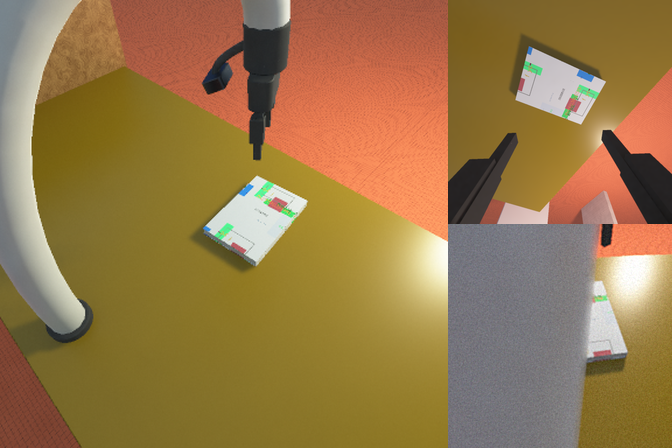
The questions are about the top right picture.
measured depth of the book @ (557,86)	32.8 centimetres.
3D dist pixel (562,133) to pixel (557,80)	20.8 centimetres.
camera range to pixel (557,80)	32.0 centimetres.
pixel (664,15) → the book @ (557,86) length	32.0 centimetres.
distance from camera to pixel (516,89)	35.5 centimetres.
Euclidean pixel (557,8)–pixel (516,89)	24.5 centimetres.
depth to pixel (522,219)	112.8 centimetres.
3D distance between pixel (511,86) and pixel (522,219)	144.3 centimetres.
